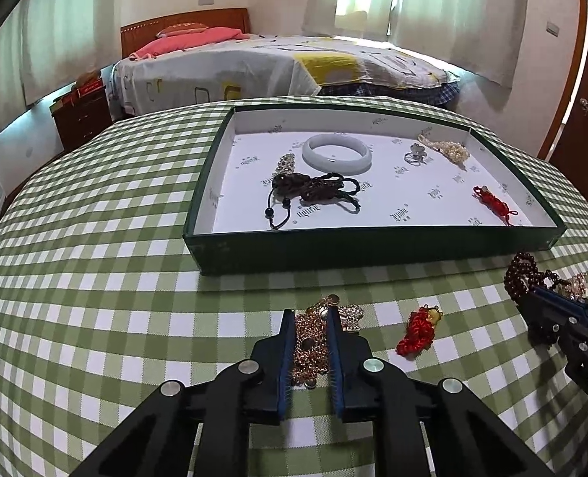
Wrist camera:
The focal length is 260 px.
- real distance the surface at <313, 459> to the bed at pixel <266, 65> (centimeters): 66.2
- further back: the green tray at pixel <350, 251> or the bed at pixel <266, 65>: bed
- depth excess of the surface at <364, 93> over the green-and-white checked cloth at pixel <98, 266> (centimeters): 47.9
